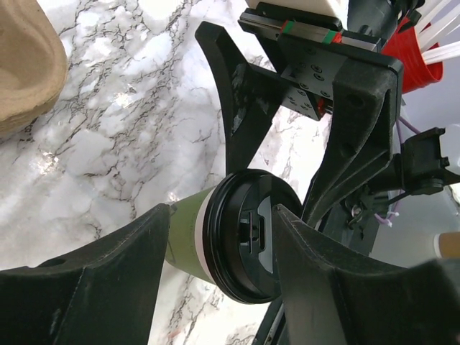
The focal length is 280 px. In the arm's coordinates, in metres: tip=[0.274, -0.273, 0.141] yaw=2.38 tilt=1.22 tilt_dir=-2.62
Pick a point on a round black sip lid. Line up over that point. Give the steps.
Round black sip lid: pixel (237, 226)
Going straight down, the gripper lands at: (134, 225)
Gap right in the image ≈ 0.016 m
Gap up in the image ≈ -0.007 m
Image right, in the arm's axes = (cos(yaw), sin(yaw)) = (cos(2.38), sin(2.38)) = (-0.724, 0.690)
Image up, in the arm's axes = (-sin(yaw), cos(yaw)) = (-0.690, -0.724)
Move = gap right * image right + gap up * image up = 0.016 * (-0.724, 0.690) + (-0.007) * (-0.690, -0.724) = (-0.007, 0.016) m
Goal = tip + move = (0.274, -0.273) + (-0.007, 0.016) = (0.267, -0.257) m
Distance to move = sqrt((-0.007)^2 + 0.016^2) = 0.017 m
Already lined up (within 0.02 m)? 0.017 < 0.02, so yes
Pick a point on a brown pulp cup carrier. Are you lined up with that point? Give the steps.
Brown pulp cup carrier: pixel (32, 54)
Going straight down, the gripper lands at: (134, 225)
Gap right in the image ≈ -0.093 m
Gap up in the image ≈ 0.096 m
Image right, in the arm's axes = (cos(yaw), sin(yaw)) = (cos(2.38), sin(2.38)) = (-0.724, 0.690)
Image up, in the arm's axes = (-sin(yaw), cos(yaw)) = (-0.690, -0.724)
Move = gap right * image right + gap up * image up = -0.093 * (-0.724, 0.690) + 0.096 * (-0.690, -0.724) = (0.001, -0.134) m
Goal = tip + move = (0.274, -0.273) + (0.001, -0.134) = (0.275, -0.407) m
Distance to move = sqrt(0.001^2 + (-0.134)^2) = 0.134 m
Lined up (within 0.02 m)? 0.134 >= 0.02, so no
